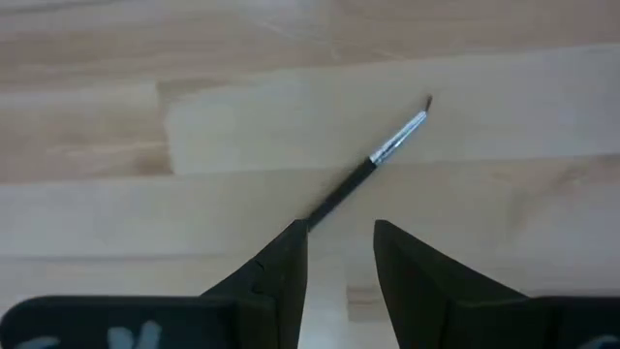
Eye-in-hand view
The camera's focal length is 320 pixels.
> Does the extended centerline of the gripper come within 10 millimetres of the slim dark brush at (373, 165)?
No.
